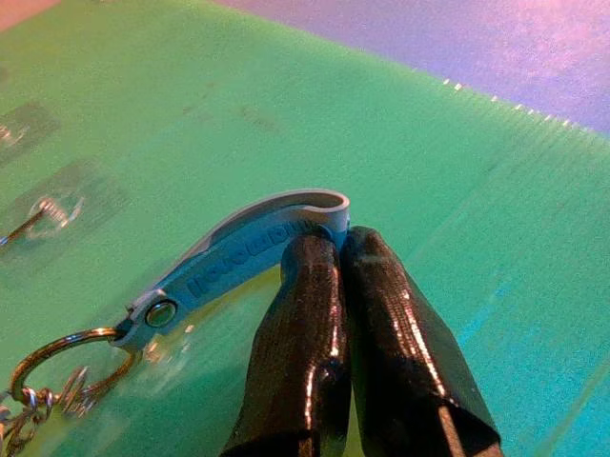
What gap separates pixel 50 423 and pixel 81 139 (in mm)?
142

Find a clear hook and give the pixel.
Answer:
(53, 208)

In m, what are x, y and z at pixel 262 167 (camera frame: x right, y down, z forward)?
(-0.017, -0.022, 0.152)

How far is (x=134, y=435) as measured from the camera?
0.331 ft

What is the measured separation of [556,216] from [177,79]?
19.1cm

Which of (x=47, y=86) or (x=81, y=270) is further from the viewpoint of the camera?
(x=47, y=86)

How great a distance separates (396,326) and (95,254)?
0.12 m

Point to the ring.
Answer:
(57, 367)

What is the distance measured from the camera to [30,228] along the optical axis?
0.16 metres

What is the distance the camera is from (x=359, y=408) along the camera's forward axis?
0.07 metres

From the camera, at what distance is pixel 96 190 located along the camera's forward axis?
0.17m

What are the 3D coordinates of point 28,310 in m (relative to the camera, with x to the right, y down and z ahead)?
(-0.097, 0.031, 0.134)

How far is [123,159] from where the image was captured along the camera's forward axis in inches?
6.98

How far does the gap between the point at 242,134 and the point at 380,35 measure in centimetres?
9.1

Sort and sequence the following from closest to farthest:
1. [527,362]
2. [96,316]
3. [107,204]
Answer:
[527,362] < [96,316] < [107,204]

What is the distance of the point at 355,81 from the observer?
0.17 m

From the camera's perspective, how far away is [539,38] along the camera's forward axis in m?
0.17

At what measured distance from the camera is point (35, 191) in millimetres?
178

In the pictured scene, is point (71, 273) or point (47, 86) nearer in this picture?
point (71, 273)
